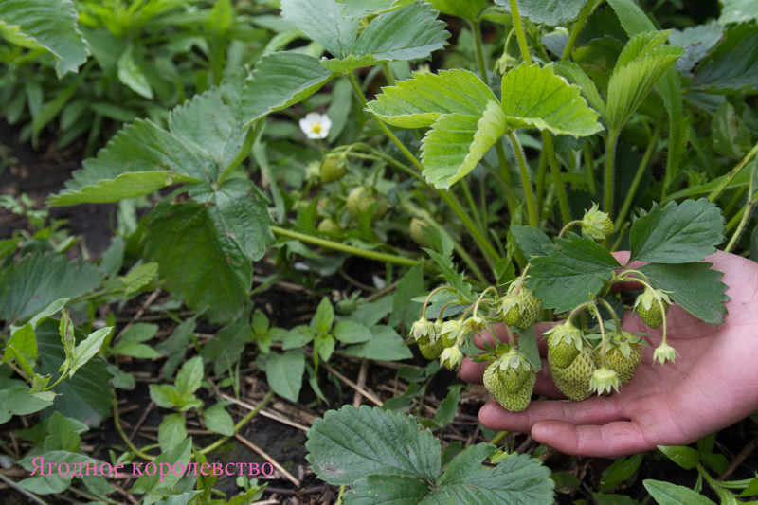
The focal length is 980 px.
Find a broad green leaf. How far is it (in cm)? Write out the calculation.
Position in the image: (118, 188)
Endpoints: (48, 201), (194, 178)
Span in the image = √((194 - 48)² + (201 - 178)²) = 148 px
True span ≈ 7.9 cm
Depth = focal length · true span / span in the image = 980 · 7.9 / 148 = 52.3 cm
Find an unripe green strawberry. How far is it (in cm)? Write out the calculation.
Position in the image: (511, 381)
Endpoints: (504, 354), (519, 411)
Span in the image = √((519 - 504)² + (411 - 354)²) = 59 px
True span ≈ 2.6 cm
Depth = focal length · true span / span in the image = 980 · 2.6 / 59 = 43.2 cm
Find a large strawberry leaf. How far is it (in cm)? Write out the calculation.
Position in the image: (415, 464)
Endpoints: (307, 441), (551, 491)
Span in the image = √((551 - 307)² + (491 - 441)²) = 249 px
True span ≈ 11.3 cm
Depth = focal length · true span / span in the image = 980 · 11.3 / 249 = 44.5 cm
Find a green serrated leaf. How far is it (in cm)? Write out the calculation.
Position in the image: (213, 245)
Endpoints: (196, 308), (226, 181)
Span in the image = √((226 - 196)² + (308 - 181)²) = 130 px
True span ≈ 7.4 cm
Depth = focal length · true span / span in the image = 980 · 7.4 / 130 = 55.8 cm
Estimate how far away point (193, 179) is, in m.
0.543
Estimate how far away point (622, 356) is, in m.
0.420
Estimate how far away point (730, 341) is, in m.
0.440
